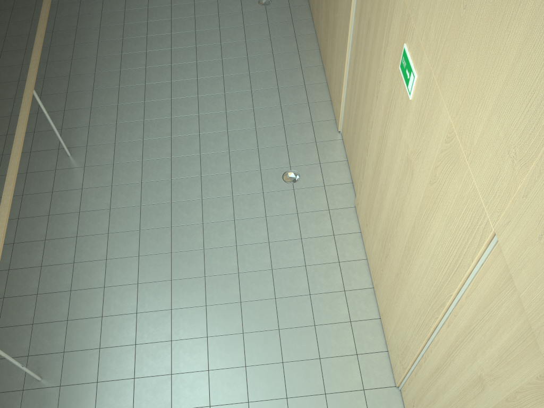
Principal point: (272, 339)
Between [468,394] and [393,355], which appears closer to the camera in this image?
[468,394]

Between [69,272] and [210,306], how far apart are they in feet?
4.81

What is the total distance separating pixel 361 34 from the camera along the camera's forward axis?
12.4 feet

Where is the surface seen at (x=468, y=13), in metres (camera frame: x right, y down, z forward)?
(0.84, -1.40, 1.93)

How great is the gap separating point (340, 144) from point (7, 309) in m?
3.83

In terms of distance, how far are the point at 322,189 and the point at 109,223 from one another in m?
2.23

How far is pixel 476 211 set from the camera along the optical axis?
2054mm

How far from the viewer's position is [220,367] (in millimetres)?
3912

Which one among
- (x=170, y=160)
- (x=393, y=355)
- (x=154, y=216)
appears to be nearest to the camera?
(x=393, y=355)

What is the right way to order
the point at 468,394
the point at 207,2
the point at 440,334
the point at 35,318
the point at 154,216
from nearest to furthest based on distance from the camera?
the point at 468,394
the point at 440,334
the point at 35,318
the point at 154,216
the point at 207,2

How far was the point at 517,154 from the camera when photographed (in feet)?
5.53

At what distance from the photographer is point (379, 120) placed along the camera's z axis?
3.43 m

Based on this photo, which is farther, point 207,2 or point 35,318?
point 207,2

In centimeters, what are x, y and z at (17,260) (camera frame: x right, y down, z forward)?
(-254, -79, 450)

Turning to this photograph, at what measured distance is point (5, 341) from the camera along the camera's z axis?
4.12 metres

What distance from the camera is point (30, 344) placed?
4.09 m

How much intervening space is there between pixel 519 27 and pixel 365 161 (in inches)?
96.1

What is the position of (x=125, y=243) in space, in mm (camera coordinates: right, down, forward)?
(-1475, -965, 4532)

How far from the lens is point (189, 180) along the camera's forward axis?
15.9 ft

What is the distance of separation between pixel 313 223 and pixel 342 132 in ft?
4.10

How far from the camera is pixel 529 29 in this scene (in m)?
1.54

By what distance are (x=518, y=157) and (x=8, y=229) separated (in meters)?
4.74

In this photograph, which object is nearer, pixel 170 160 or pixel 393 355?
pixel 393 355
